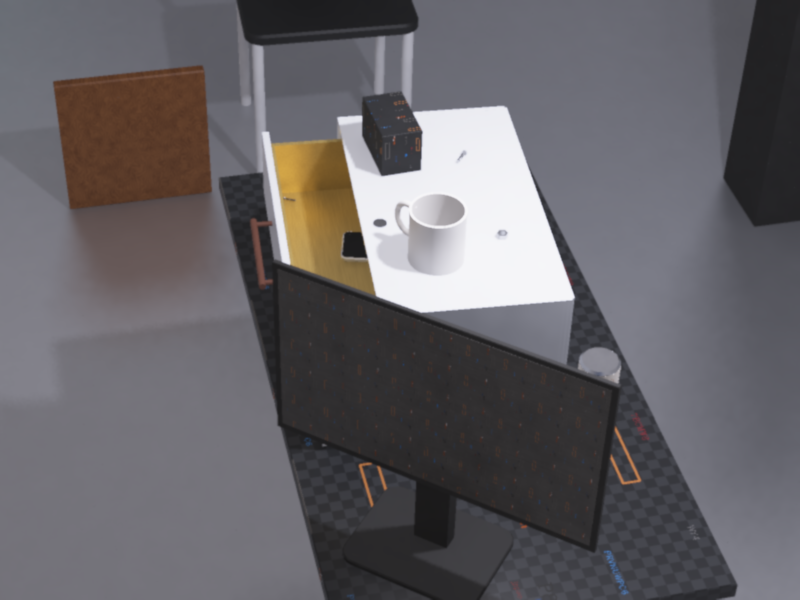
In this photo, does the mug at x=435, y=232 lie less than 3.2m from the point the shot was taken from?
yes
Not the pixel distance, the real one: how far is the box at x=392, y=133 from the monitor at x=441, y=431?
0.58m
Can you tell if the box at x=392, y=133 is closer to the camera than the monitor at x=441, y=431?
no
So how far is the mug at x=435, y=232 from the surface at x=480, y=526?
0.45m
